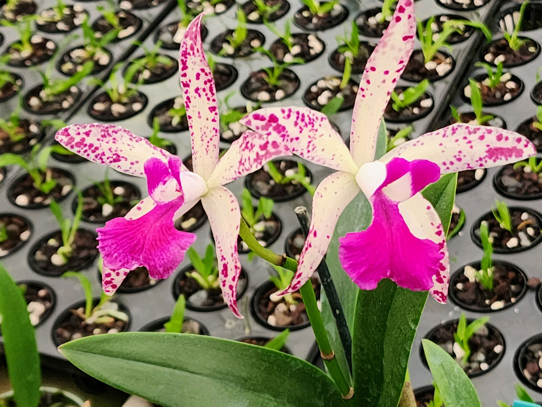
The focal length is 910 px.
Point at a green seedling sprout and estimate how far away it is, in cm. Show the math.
Pixel: (67, 227)
Edge pixels: (64, 263), (77, 191)
Apparent span = sqrt((77 - 64)^2 + (263 - 191)^2) = 73 px
Actual span ≈ 5.6 cm
Depth = focal length * actual span / apparent span = 910 * 5.6 / 73 = 69.8 cm
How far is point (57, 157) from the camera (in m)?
0.79
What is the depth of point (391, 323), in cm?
41.9
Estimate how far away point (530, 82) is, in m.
0.78
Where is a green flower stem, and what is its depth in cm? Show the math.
Pixel: (309, 308)
Edge pixels: (242, 219), (353, 394)
Apparent span = sqrt((353 - 242)^2 + (394 - 219)^2) = 207 px
Actual span ≈ 9.3 cm
Depth = focal length * actual span / apparent span = 910 * 9.3 / 207 = 40.9 cm
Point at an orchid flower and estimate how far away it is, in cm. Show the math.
Pixel: (174, 181)
Edge pixels: (155, 276), (200, 14)
Apparent span = sqrt((200 - 155)^2 + (276 - 14)^2) = 266 px
Actual span ≈ 11.3 cm
Depth = focal length * actual span / apparent span = 910 * 11.3 / 266 = 38.7 cm
